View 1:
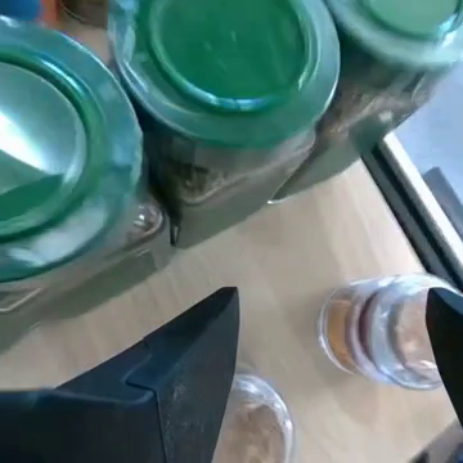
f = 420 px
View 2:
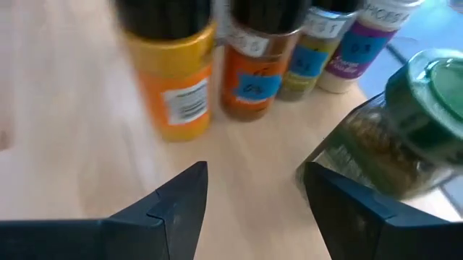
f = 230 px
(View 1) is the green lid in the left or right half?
left
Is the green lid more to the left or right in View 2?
right
